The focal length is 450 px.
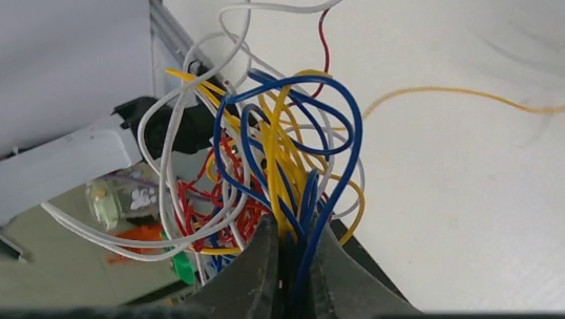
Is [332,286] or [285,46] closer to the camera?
[332,286]

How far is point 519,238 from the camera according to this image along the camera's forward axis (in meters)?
0.311

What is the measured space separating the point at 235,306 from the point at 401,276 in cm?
38.9

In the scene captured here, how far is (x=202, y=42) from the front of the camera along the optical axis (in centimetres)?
64.4

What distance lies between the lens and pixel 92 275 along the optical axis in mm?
2837

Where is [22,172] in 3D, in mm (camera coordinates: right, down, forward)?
(-305, 15, 534)

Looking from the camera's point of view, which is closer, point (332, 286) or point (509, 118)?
point (332, 286)

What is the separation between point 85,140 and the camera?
0.571 m

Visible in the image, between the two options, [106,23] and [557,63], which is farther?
[106,23]

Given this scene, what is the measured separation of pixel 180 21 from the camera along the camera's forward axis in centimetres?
71.7

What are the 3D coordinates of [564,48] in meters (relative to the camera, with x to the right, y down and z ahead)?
(0.161, -0.064, 0.253)

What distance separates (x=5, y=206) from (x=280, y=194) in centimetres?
50.8

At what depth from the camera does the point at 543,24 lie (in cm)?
25.8

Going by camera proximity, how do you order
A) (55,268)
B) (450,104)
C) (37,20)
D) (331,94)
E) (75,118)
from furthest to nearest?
(55,268) > (75,118) > (37,20) > (331,94) > (450,104)

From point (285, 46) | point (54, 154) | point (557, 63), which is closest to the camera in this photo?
point (557, 63)

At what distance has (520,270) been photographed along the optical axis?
317mm

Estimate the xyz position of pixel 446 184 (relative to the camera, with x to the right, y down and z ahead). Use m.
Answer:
(0.129, 0.019, 0.352)

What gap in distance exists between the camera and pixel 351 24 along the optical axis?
0.393 metres

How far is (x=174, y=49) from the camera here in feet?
2.547

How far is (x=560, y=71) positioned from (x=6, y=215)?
1.850 feet

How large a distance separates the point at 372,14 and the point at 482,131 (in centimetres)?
13.2

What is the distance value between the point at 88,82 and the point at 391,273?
0.692 m

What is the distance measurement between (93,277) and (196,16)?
8.540 feet
